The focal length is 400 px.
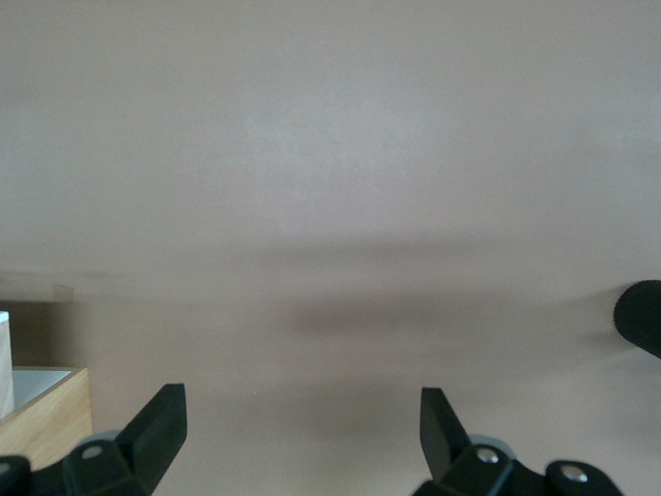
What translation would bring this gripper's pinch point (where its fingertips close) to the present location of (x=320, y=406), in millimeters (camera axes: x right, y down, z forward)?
(-7, 165, 407)

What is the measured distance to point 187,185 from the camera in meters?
0.53

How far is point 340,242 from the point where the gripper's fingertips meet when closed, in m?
0.38

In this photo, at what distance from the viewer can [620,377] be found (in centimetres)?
56.2

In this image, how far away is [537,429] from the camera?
574 mm

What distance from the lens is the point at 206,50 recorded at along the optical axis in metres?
0.50

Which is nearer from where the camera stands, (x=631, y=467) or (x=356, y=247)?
(x=356, y=247)

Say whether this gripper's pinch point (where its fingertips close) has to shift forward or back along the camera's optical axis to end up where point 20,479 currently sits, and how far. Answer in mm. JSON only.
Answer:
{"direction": "back", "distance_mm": 63}

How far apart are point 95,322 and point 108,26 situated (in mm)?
391

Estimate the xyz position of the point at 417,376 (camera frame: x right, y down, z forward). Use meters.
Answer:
(0.119, 0.179, 0.563)

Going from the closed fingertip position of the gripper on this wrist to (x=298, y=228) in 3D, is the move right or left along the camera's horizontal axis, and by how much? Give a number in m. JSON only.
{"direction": "left", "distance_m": 0.035}

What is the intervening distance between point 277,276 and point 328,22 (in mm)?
331

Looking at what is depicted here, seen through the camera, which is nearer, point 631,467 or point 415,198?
point 415,198

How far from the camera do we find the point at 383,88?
1.659ft

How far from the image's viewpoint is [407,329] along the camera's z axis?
553 millimetres

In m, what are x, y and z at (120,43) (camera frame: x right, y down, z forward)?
(-0.269, -0.260, 0.500)

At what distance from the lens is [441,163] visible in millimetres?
519

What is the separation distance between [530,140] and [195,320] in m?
0.51

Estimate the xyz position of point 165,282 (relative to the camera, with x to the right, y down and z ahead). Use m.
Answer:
(-0.229, 0.045, 0.546)

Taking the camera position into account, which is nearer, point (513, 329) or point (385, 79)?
point (385, 79)

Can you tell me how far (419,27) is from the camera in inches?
19.45

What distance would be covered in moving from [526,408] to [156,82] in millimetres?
673

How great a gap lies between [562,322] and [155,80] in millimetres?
632

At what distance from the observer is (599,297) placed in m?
0.54

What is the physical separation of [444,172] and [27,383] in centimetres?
61.5
